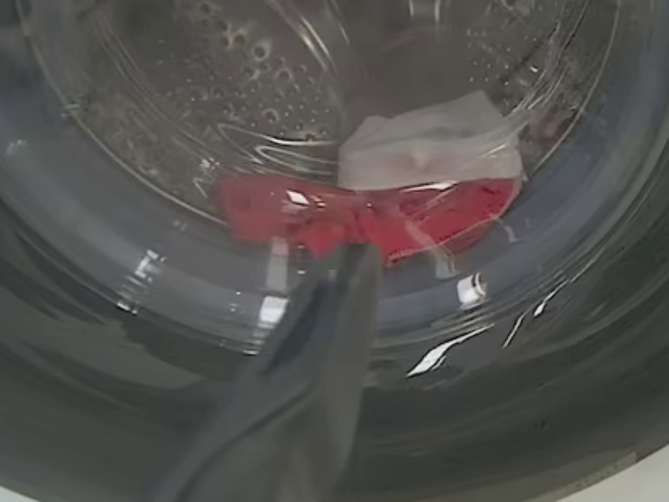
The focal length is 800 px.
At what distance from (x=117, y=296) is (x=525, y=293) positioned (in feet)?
0.609

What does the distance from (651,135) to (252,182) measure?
0.217 m

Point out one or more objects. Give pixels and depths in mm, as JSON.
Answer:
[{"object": "clothes", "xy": [377, 197], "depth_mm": 436}]

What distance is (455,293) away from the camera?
394 millimetres

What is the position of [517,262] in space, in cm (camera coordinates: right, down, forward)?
(8.8, 0.8, 38.2)

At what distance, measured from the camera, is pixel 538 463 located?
1.242 ft

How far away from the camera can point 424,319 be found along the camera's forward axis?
1.316 ft

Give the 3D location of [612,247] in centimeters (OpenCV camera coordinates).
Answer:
(12.8, 0.1, 35.4)

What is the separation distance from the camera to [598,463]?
37.5 cm

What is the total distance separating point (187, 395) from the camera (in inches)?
15.21

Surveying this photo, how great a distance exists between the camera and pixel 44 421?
0.378 metres

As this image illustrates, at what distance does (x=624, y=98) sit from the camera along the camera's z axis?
0.342 metres

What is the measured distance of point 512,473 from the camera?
15.02 inches

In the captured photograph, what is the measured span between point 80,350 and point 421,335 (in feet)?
0.488

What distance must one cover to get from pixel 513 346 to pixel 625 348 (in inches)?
2.08
